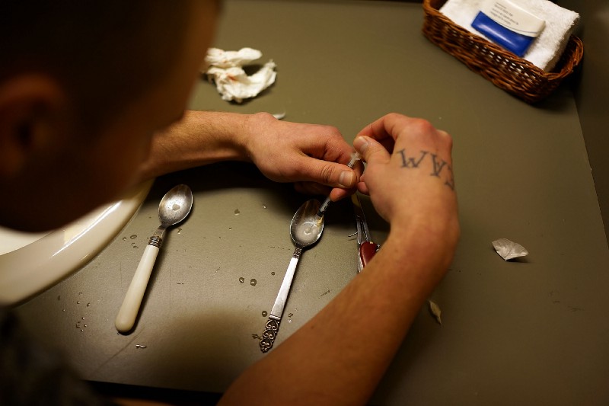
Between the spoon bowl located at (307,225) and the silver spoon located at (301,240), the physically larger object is the silver spoon.
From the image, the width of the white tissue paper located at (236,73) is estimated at 6 centimetres.
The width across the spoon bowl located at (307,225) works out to 3 centimetres.
